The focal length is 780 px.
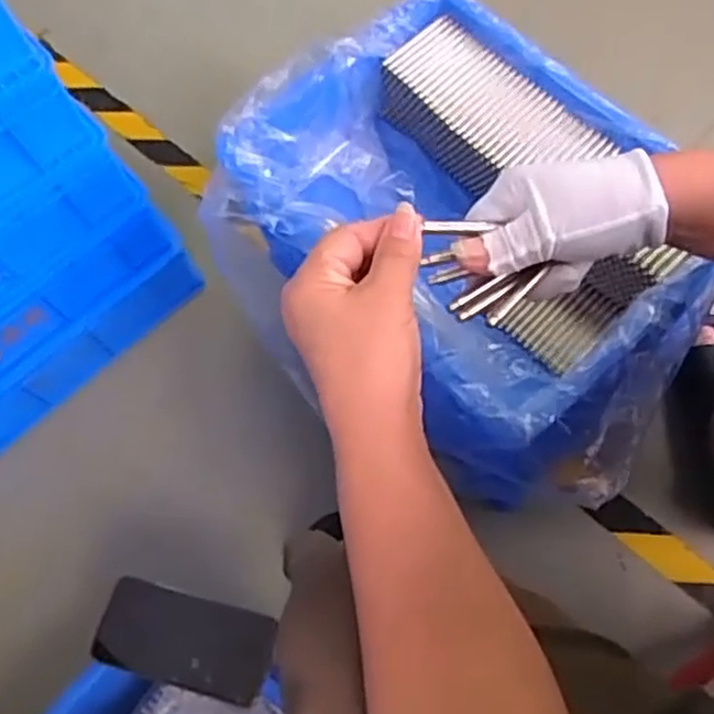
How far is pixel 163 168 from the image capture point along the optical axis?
1.110 m

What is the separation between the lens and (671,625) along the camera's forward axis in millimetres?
799

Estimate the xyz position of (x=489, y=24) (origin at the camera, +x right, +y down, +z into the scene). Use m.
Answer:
(0.131, -0.330, 0.744)

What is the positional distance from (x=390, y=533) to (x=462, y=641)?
0.061 metres

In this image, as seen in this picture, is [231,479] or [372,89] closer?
[372,89]

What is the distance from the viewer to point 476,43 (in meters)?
0.780

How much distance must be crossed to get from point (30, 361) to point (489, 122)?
22.61 inches

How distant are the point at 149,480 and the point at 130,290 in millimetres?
254

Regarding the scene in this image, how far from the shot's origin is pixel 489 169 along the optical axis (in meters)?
0.753

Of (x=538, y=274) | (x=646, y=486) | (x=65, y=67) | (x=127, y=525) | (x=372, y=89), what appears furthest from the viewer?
(x=65, y=67)

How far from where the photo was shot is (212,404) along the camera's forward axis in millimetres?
1053

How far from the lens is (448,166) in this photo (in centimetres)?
80.6

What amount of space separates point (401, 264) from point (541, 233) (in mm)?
77

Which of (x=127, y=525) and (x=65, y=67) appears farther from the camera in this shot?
(x=65, y=67)

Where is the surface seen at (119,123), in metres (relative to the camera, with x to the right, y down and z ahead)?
(-0.337, -0.337, 1.138)

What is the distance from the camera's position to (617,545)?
33.89 inches

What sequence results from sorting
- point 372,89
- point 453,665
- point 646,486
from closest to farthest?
1. point 453,665
2. point 372,89
3. point 646,486

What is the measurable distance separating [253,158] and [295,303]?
0.376 metres

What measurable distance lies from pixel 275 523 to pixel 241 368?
0.212m

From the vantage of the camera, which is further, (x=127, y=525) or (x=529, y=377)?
(x=127, y=525)

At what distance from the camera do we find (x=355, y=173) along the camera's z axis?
0.831 metres

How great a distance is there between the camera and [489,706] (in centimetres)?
34.6

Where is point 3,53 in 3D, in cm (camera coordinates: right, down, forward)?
(-27.6, -24.2, 63.1)
